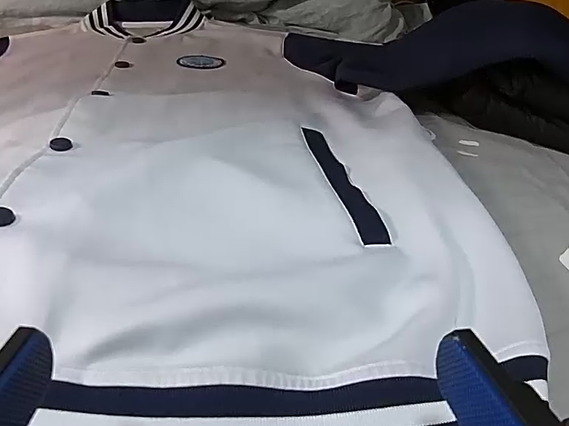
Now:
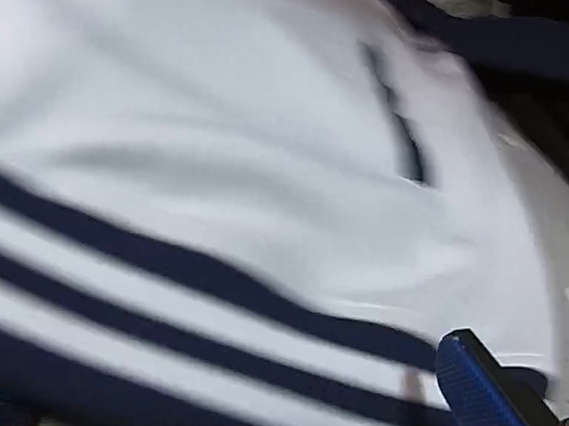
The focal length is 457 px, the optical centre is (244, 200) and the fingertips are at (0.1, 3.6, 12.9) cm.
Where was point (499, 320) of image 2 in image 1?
[486, 322]
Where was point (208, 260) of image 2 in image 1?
[220, 387]
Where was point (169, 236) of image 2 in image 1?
[184, 383]
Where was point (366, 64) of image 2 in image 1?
[309, 150]
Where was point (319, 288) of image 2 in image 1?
[309, 373]
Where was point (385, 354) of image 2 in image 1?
[380, 401]
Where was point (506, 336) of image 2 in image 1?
[497, 335]
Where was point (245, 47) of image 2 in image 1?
[198, 196]
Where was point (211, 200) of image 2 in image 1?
[208, 342]
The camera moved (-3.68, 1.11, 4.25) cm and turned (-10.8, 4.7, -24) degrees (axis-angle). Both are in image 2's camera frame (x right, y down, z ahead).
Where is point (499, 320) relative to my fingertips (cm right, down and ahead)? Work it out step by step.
In image 1: (486, 322)
Lens distortion: too large to triangulate
Estimated depth ≈ 17.1 cm
Right of the camera ≈ 11.1 cm
Down from the camera ≈ 5.2 cm
Offset = (right, down, depth) - fingertips = (11.1, 5.2, 17.1) - (0.1, 3.6, 12.9) = (11.0, 1.6, 4.2) cm
Would the fingertips close on that exact spot? no
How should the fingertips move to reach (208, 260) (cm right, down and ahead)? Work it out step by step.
In image 1: (220, 387)
Lens distortion: too large to triangulate
Estimated depth ≈ 13.7 cm
Right of the camera = (x - centre x) * depth / focal length = (208 - 244) * 13.7 / 457 = -1.1 cm
Down from the camera = (y - centre y) * depth / focal length = (260 - 200) * 13.7 / 457 = 1.8 cm
Offset = (right, down, depth) - fingertips = (-1.1, 1.8, 13.7) - (0.1, 3.6, 12.9) = (-1.2, -1.8, 0.8) cm
Would the fingertips close on that exact spot? maybe
